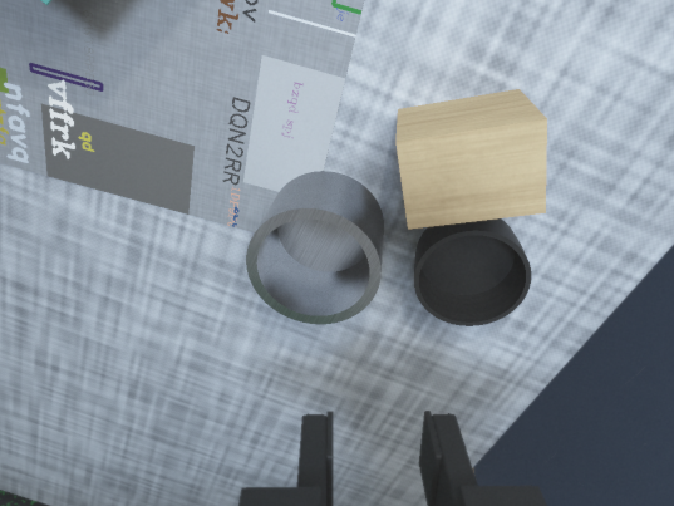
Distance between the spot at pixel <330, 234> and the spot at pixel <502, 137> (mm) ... 101
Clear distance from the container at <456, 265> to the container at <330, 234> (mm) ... 17
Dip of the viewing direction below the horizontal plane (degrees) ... 59
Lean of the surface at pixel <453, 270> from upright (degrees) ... 90
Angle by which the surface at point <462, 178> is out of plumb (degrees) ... 90
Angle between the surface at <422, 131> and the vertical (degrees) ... 0
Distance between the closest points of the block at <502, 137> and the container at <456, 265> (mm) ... 16
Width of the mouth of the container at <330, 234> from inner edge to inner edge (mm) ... 50
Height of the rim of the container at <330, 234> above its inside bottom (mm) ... 38
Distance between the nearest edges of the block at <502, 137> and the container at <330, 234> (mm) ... 17
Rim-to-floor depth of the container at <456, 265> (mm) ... 22
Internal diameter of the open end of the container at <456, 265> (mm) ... 49
